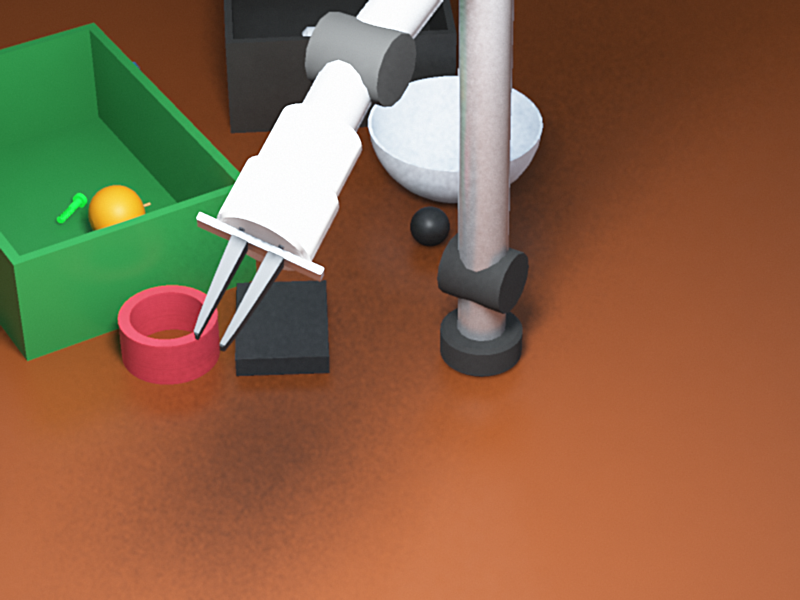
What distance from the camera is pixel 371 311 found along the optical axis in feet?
7.063

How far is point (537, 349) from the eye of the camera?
82.83 inches

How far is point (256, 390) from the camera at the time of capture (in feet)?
6.737

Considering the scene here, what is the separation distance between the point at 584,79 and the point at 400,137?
280 millimetres

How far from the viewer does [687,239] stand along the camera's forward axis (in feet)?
7.388

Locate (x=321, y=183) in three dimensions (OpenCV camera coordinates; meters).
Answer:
(-0.061, -0.090, 1.620)

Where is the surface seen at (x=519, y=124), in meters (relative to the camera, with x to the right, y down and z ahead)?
(0.134, -0.197, 2.346)

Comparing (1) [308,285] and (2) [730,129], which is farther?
(2) [730,129]

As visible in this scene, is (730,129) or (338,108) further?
(730,129)

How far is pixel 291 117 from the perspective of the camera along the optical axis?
5.394ft

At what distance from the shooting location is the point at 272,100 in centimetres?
239.4

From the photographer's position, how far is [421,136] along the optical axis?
93.42 inches

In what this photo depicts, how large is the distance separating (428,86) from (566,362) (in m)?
0.434

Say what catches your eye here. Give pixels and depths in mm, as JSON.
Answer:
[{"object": "box", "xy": [285, 331], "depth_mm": 2090}, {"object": "ball", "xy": [430, 226], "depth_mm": 2213}]

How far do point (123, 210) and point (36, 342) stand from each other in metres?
0.194

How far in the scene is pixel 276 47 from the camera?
2351 millimetres

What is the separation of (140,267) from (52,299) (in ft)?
0.315

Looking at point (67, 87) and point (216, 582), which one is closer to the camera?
point (216, 582)
